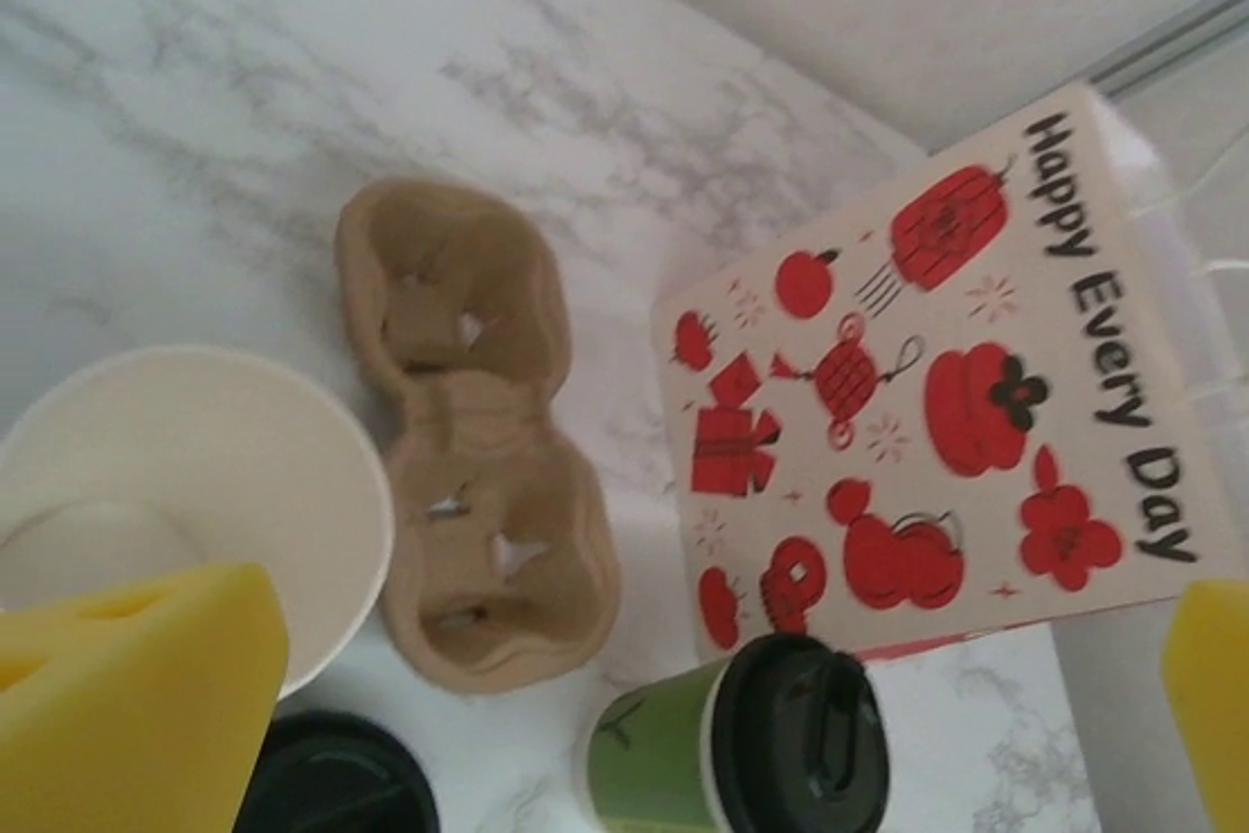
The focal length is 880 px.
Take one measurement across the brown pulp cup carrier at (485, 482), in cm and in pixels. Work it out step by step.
Real size ≈ 21.3 cm
Edge pixels: (448, 184), (512, 687)
Size in pixels = √((512 − 448)² + (687 − 184)²) = 507 px
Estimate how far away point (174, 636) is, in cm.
7.7
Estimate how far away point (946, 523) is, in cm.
37.5
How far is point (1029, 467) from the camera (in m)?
0.35
